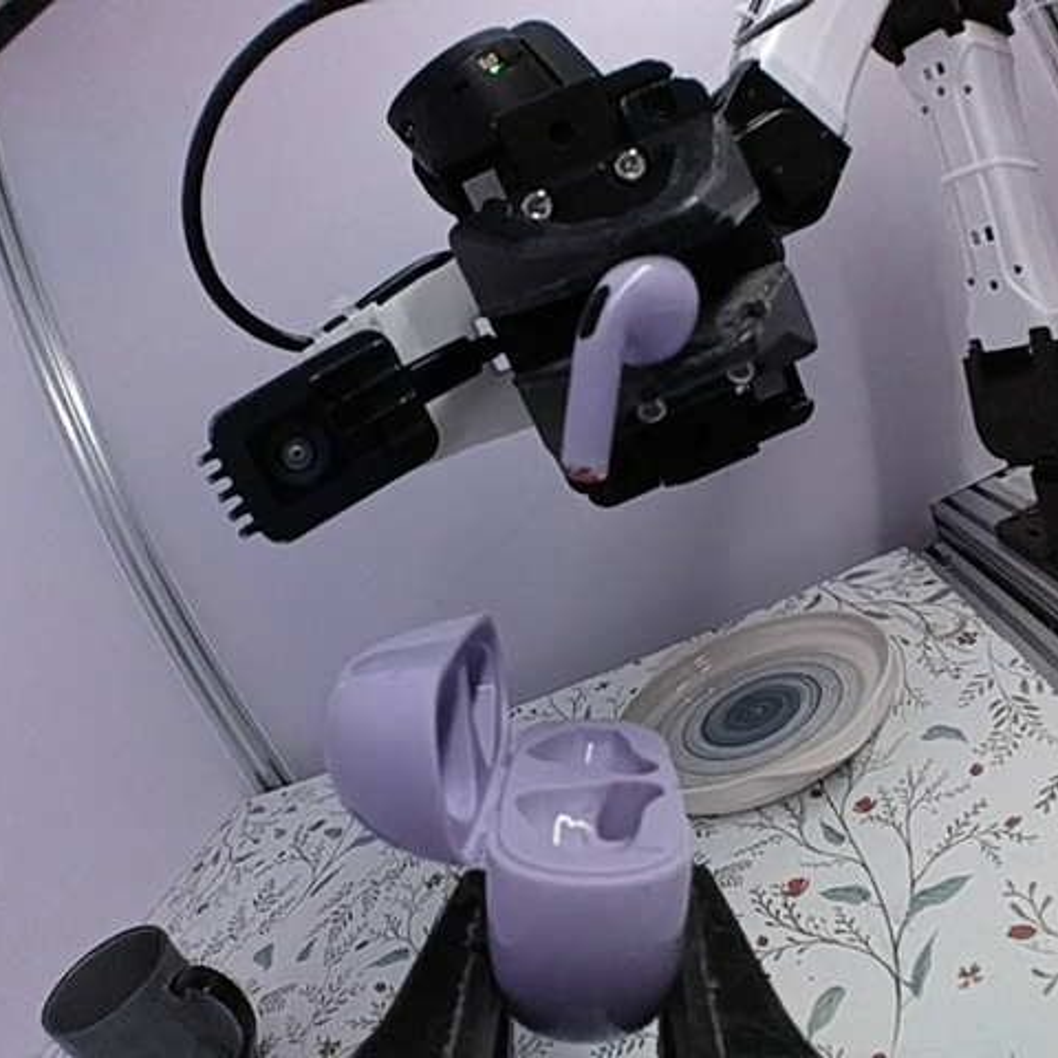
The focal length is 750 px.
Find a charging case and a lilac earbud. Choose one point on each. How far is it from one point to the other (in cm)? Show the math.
Charging case: at (571, 814), depth ≈ 7.6 cm
Lilac earbud: at (640, 314), depth ≈ 9.3 cm
Difference across the image ≈ 5.8 cm
Depth difference = 9.3 - 7.6 = 1.7 cm
Straight-line distance = sqrt(difference across the image^2 + depth difference^2) = sqrt(5.8^2 + 1.7^2) = 6.0 cm
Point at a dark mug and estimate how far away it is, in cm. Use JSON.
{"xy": [131, 1001], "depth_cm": 25.5}
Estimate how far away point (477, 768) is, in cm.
8.1
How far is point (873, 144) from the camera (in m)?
0.56
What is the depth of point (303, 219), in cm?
61.3
